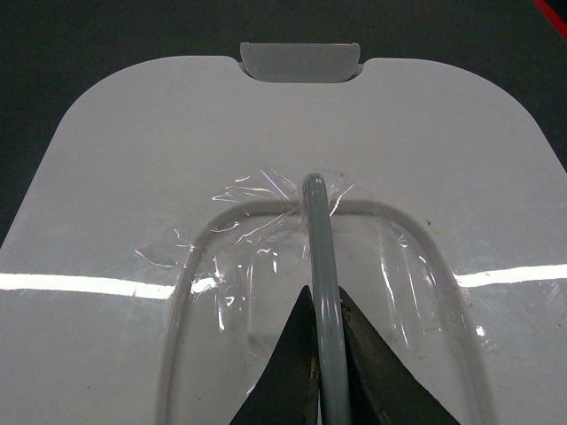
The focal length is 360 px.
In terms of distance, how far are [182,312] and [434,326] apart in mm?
84

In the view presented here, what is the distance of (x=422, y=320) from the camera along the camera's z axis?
0.119 m

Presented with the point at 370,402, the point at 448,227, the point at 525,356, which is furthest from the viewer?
the point at 448,227

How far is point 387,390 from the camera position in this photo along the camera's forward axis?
63 millimetres

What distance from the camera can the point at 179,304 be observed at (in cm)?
12.0

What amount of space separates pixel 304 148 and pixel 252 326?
0.259ft

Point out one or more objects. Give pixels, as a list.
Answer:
- grey wire handle (315, 221)

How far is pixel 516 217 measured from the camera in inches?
5.54

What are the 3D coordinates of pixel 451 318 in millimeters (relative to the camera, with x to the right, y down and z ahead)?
(54, 33, 119)

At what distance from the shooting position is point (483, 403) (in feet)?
0.349

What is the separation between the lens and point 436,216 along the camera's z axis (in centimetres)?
13.9

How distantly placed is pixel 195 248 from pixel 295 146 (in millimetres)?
62

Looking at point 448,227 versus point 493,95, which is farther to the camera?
point 493,95

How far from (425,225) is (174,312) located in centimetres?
9.6

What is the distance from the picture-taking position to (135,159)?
0.502 feet

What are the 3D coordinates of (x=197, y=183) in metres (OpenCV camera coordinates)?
(-0.038, -0.015, 0.145)

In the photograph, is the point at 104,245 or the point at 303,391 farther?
the point at 104,245

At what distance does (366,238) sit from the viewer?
135 millimetres
